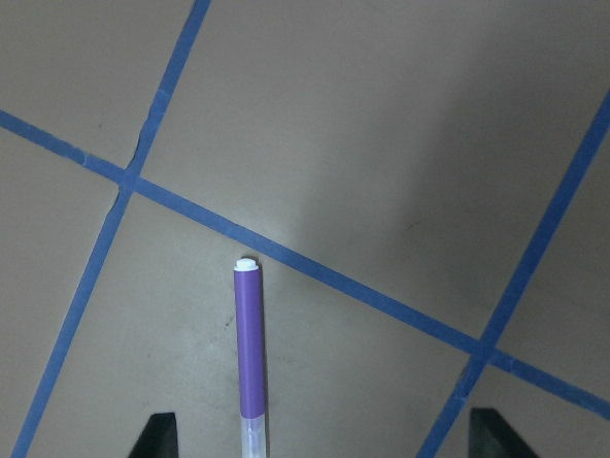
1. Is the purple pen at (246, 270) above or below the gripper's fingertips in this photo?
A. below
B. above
B
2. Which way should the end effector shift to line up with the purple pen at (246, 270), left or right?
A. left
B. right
A
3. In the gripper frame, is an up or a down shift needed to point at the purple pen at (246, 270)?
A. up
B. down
A
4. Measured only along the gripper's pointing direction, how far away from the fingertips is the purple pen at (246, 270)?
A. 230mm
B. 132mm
B
